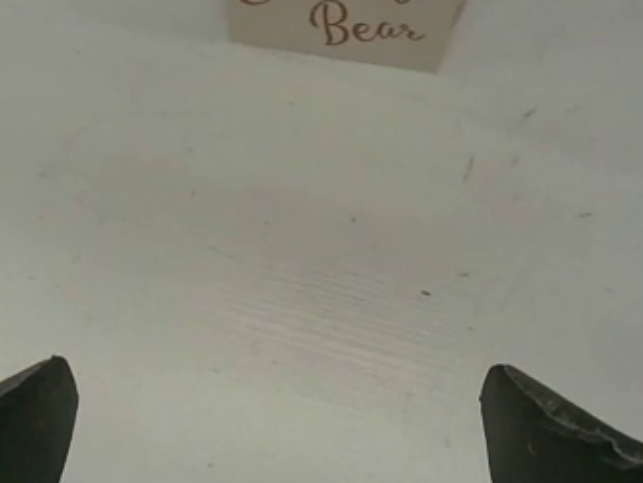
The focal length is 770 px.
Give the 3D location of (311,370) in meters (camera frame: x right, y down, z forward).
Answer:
(-0.005, 0.063, 0.373)

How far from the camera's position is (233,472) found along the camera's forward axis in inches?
14.21

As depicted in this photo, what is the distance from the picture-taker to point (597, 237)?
0.392 metres

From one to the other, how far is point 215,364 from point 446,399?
11.4cm

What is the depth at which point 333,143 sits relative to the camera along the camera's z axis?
0.398 m

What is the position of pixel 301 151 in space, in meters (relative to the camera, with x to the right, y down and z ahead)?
(-0.010, -0.045, 0.397)

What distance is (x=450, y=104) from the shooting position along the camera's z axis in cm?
40.4

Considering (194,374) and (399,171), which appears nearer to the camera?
(194,374)

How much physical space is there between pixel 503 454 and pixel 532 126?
295 mm

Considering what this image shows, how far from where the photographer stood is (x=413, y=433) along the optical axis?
36.8 centimetres

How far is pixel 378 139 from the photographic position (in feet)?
1.310

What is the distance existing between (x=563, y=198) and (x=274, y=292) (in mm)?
155

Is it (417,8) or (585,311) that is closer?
(417,8)

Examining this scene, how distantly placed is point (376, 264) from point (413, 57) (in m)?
0.107

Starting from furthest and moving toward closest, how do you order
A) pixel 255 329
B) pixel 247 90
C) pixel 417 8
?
1. pixel 247 90
2. pixel 255 329
3. pixel 417 8

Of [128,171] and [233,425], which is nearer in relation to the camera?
[233,425]

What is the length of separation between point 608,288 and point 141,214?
23.8 centimetres

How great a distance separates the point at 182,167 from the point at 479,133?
0.154 m

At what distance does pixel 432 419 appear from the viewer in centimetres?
36.9

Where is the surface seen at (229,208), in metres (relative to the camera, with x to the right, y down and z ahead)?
(-0.047, -0.016, 0.389)

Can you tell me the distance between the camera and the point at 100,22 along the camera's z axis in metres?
0.409

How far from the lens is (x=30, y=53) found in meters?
0.404

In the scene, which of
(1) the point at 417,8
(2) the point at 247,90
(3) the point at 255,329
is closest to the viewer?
(1) the point at 417,8
